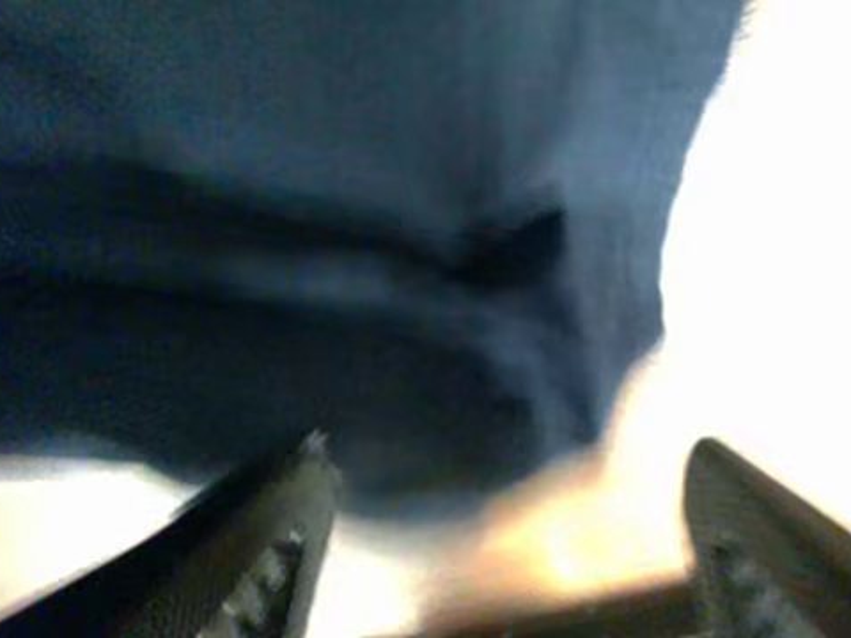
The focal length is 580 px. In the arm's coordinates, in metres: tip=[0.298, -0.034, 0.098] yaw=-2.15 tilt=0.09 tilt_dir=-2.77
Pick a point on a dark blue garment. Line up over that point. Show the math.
Dark blue garment: at (438, 312)
Spot straight below the gripper: (484, 265)
Offset right in the image ≈ -0.017 m
Offset up in the image ≈ -0.017 m
Image right, in the arm's axes = (cos(yaw), sin(yaw)) = (cos(-2.15), sin(-2.15)) = (-0.547, -0.837)
Image up, in the arm's axes = (-sin(yaw), cos(yaw)) = (0.837, -0.547)
Move = offset right × image right + offset up × image up = -0.017 × (-0.547, -0.837) + (-0.017) × (0.837, -0.547) = (-0.005, 0.024) m
Target = tip + move = (0.298, -0.034) + (-0.005, 0.024) = (0.293, -0.010) m
Length of the move = √((-0.005)² + 0.024²) = 0.025 m
Already lined up (within 0.02 m)? 0.025 ≥ 0.02, so no
